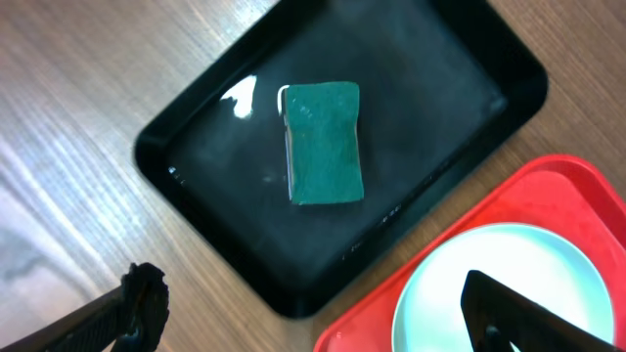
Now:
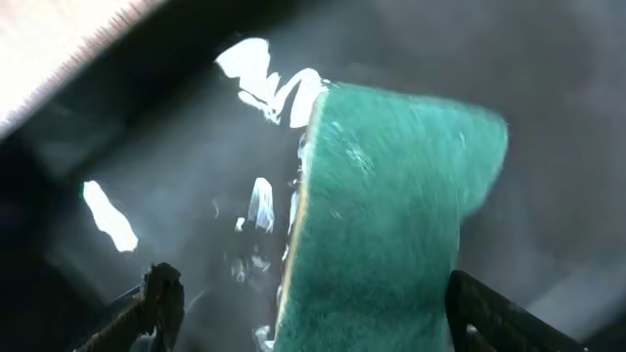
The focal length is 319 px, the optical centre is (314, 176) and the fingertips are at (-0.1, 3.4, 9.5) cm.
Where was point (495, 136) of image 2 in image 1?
[354, 91]
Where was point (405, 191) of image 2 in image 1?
[324, 113]
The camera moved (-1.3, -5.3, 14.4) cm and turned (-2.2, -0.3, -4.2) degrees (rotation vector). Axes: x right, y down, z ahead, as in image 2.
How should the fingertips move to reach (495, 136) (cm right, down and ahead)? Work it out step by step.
Same point in image 1: (354, 91)
Lens distortion: small
Corrected for the turn = (354, 91) rotated by (2.2, 0.3, 4.2) degrees = (363, 81)
Parallax in x = 363 - 495 = -132 px
Pixels from centre = 363 - 314 = 49 px
Depth = (focal length * move right - pixels from centre * move ahead) / parallax = (319 * (-1.3) - 49 * 14.4) / (-132) = (-414.7 - 705.6) / (-132) = -1120.3 / (-132) = 8.5 cm
Right of the camera = (x - centre x) * depth / focal length = (495 - 314) * 8.5 / 319 = 4.8 cm
Down from the camera = (y - centre y) * depth / focal length = (136 - 176) * 8.5 / 319 = -1.1 cm
From the fingertips = (right, down, depth) - fingertips = (4.8, -1.1, 8.5) - (-0.1, 3.4, 9.5) = (4.9, -4.5, -1.0) cm
Would the fingertips close on that exact spot? no
